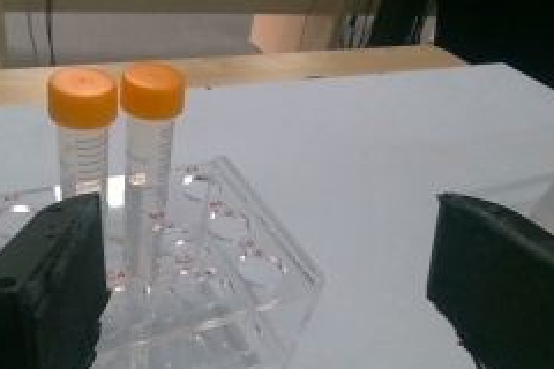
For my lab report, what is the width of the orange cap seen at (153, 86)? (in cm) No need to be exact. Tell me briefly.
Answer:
Roughly 2 centimetres.
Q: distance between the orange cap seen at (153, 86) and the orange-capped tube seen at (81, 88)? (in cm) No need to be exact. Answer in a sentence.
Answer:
That's roughly 2 centimetres.
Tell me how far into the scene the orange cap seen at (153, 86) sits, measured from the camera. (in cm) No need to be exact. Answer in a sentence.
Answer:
Its depth is about 16 centimetres.
